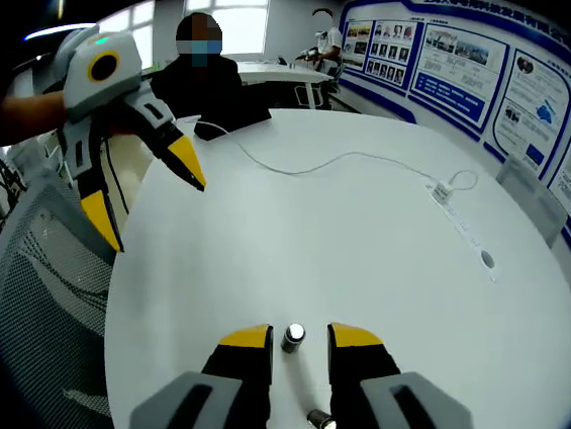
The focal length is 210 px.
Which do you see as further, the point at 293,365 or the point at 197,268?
the point at 197,268

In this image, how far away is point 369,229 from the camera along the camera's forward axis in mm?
293

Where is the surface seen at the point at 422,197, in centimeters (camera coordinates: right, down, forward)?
(27.8, -3.8, 36.9)

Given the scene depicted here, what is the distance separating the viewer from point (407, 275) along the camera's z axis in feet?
0.775

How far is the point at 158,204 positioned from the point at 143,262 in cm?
11.0

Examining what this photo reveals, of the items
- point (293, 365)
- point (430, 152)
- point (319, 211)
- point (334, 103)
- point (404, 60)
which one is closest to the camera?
point (293, 365)

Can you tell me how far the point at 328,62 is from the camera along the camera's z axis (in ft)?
6.542

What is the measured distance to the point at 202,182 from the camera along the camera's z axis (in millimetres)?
161

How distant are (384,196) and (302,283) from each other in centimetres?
23.2

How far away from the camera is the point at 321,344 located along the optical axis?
0.176 metres

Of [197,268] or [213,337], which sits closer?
[213,337]

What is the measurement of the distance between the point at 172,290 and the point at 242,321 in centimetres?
8.8

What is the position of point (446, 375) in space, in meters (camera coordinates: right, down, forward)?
(0.176, 0.179, 0.133)

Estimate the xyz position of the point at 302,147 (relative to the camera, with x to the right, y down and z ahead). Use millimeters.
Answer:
(37, -152, 464)

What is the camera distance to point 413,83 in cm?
196.9

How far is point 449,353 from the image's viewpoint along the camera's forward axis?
0.502 ft

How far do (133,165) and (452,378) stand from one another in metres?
2.645

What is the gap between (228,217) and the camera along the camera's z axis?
0.960 feet

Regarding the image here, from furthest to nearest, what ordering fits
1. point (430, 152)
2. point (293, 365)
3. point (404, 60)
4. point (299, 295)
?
point (404, 60), point (430, 152), point (299, 295), point (293, 365)

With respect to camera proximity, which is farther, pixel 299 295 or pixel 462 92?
pixel 462 92

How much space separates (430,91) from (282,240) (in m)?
2.688

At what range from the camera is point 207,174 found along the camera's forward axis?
1.198 feet

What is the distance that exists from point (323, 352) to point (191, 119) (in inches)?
27.32
